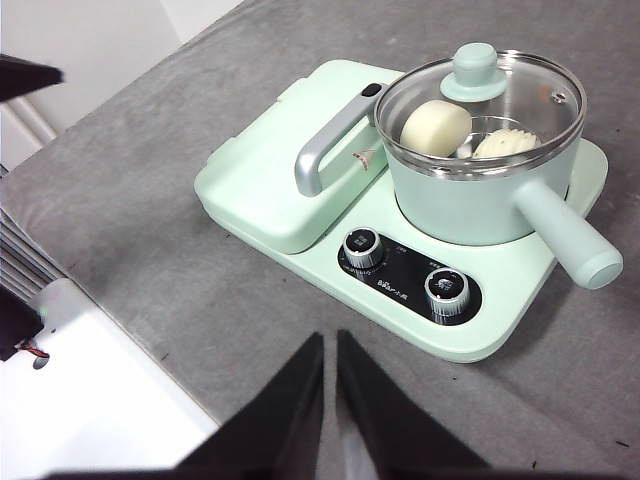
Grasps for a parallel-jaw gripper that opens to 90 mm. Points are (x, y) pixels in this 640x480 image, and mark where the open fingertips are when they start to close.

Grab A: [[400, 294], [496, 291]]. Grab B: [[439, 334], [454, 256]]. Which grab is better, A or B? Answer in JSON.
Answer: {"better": "A", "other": "blocked"}

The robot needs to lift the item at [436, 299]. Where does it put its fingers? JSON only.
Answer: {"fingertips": [[412, 296], [483, 293]]}

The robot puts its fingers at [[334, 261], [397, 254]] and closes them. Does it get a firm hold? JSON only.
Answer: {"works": false, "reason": "blocked"}

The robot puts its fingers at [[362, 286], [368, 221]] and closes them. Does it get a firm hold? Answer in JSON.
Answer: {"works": false, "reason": "blocked"}

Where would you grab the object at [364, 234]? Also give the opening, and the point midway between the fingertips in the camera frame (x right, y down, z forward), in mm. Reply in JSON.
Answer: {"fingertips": [[346, 223], [390, 282]], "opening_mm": 81, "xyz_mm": [35, 11, 402]}

